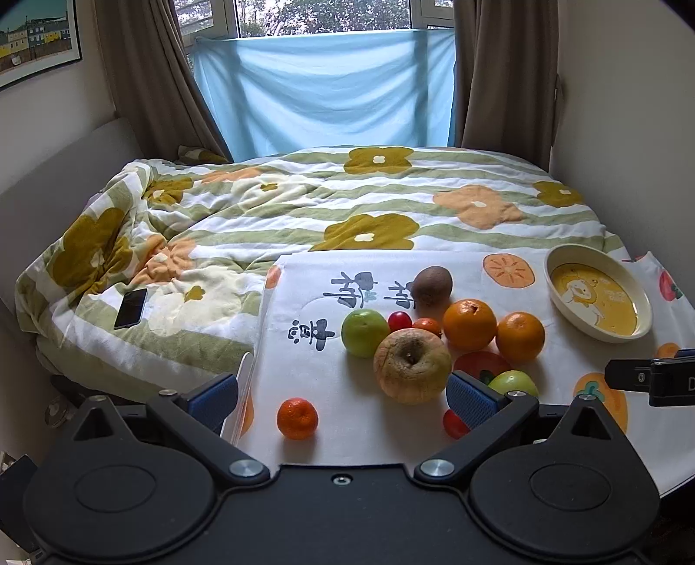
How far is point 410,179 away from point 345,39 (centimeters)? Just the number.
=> 84.8
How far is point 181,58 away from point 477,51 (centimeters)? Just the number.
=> 136.4
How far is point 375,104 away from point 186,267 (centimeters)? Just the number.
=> 121.3
